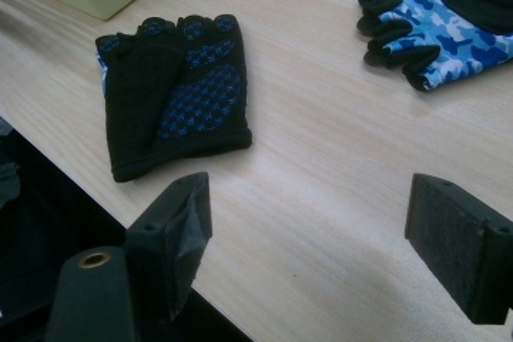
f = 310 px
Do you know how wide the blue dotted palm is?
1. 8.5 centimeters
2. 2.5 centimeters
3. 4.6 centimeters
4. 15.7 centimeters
3
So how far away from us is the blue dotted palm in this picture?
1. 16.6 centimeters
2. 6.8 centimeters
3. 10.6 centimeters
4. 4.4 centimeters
1
